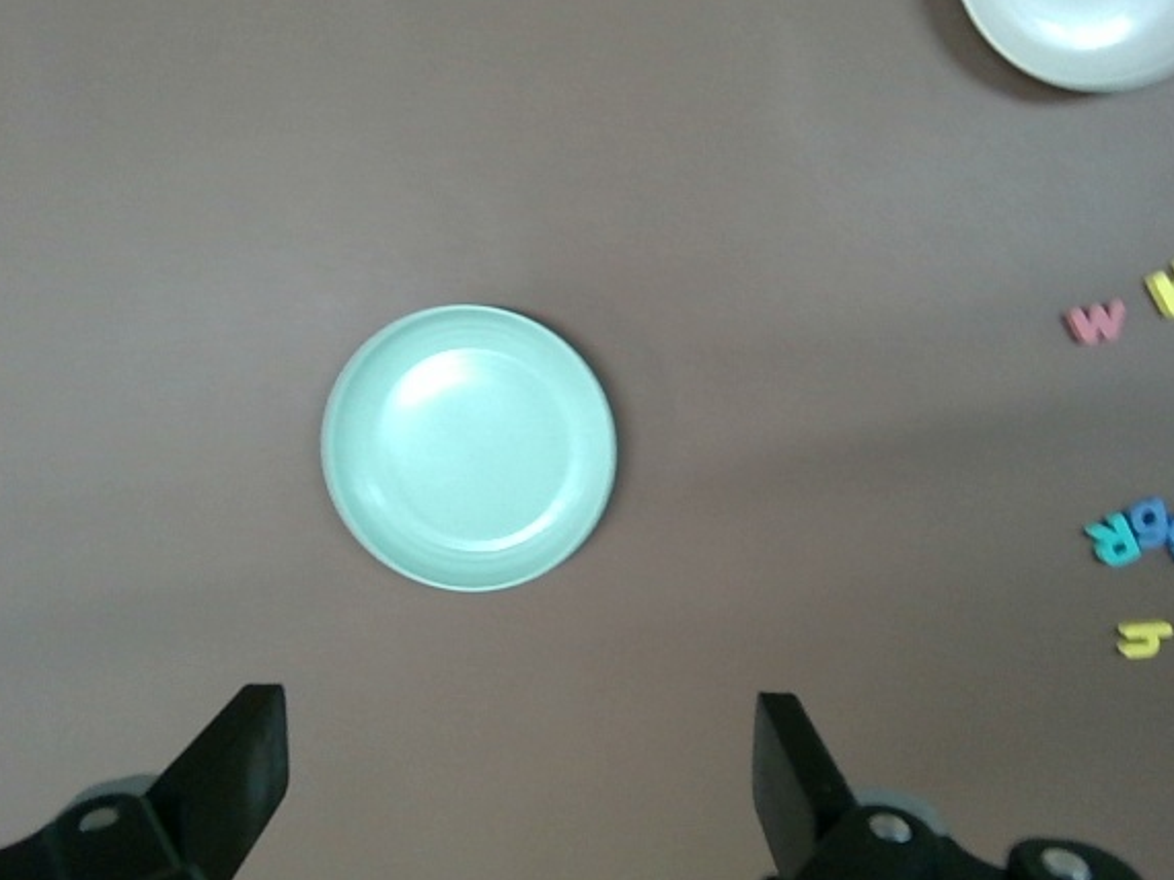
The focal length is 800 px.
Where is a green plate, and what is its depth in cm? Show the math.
Position in the image: (467, 445)
Endpoints: (321, 448), (615, 448)
Apparent span = 615 - 321 = 294 px
True span ~ 20.3 cm
Depth = focal length * true span / apparent span = 800 * 20.3 / 294 = 55.2 cm
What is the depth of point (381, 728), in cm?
60.4
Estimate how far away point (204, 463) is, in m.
0.580
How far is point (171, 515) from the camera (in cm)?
58.6
